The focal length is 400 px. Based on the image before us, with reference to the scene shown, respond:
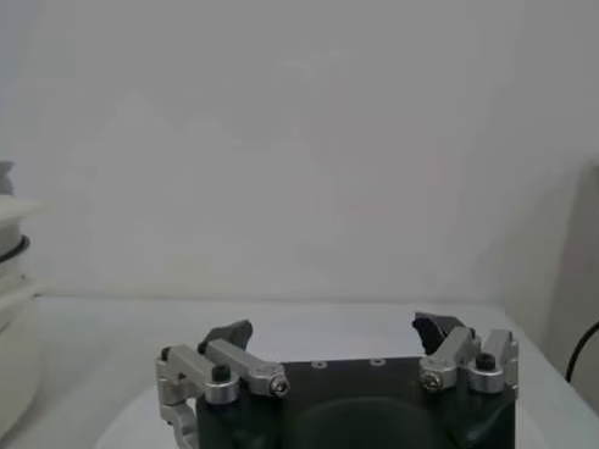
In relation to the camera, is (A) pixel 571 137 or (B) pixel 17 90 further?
(B) pixel 17 90

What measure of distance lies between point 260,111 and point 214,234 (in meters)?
0.196

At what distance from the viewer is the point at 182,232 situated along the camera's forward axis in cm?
62.3

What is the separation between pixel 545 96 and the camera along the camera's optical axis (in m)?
0.524

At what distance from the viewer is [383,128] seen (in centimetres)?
55.6

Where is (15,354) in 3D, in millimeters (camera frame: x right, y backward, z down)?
(-246, -352, 113)

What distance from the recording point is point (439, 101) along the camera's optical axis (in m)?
0.540

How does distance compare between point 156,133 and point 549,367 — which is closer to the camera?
point 549,367

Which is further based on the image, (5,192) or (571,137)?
(571,137)

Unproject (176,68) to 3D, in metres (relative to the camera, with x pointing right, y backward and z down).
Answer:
(-0.171, -0.567, -0.216)

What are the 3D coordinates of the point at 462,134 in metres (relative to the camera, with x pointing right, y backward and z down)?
(0.226, -0.547, -0.123)

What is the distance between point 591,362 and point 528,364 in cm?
23.0

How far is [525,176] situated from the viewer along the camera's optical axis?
1.809 ft

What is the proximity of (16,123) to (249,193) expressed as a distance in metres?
0.365

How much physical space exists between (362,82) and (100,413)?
0.485 metres

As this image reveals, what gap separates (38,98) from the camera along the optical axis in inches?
23.58

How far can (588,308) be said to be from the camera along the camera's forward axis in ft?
1.841

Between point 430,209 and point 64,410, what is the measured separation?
0.493 meters

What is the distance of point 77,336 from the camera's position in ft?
1.724

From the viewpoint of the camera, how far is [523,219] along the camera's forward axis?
565 millimetres

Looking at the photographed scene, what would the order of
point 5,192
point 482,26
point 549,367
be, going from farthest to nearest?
1. point 482,26
2. point 549,367
3. point 5,192

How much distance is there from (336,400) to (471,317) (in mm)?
474

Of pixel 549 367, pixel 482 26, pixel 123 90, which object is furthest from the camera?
pixel 123 90
